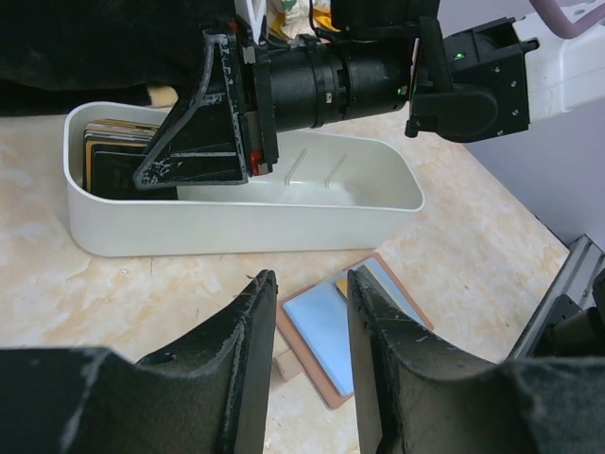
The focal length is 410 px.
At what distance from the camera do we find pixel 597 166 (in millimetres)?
673

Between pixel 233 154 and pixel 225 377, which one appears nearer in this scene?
pixel 225 377

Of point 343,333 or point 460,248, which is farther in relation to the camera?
point 460,248

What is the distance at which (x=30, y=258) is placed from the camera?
0.314 meters

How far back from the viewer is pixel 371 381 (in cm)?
8.7

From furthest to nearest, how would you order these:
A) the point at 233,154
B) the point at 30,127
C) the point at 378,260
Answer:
the point at 378,260
the point at 30,127
the point at 233,154

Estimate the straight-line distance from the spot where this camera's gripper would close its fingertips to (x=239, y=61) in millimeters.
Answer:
161

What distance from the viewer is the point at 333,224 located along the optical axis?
395mm

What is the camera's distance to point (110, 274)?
0.332 metres

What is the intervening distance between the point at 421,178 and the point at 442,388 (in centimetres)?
59.6

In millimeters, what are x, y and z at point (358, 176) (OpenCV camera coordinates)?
(69, -62, 502)

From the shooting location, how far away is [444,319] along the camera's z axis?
459mm

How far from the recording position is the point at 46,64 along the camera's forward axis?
34.3 centimetres

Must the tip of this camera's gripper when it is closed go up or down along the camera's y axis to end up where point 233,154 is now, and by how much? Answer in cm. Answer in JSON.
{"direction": "up", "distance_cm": 7.0}

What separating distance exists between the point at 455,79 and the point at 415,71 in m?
0.028

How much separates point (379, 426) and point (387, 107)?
26.1 centimetres

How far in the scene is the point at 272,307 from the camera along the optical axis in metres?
0.123

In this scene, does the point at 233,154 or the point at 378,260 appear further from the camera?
the point at 378,260

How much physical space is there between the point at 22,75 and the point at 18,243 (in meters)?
0.137

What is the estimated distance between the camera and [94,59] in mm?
380

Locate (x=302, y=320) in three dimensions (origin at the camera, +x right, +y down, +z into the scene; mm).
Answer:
(0, 85, 372)

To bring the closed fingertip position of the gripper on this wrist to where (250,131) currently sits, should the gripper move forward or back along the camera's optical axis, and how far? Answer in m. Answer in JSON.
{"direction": "forward", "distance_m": 0.130}

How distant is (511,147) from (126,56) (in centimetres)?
66.6

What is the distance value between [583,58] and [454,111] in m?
0.082

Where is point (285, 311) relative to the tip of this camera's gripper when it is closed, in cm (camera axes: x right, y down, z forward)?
(-1.9, 5.8, 22.6)

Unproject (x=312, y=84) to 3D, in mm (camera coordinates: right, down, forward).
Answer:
(7, -95, 274)

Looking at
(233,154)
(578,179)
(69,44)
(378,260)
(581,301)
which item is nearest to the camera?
(233,154)
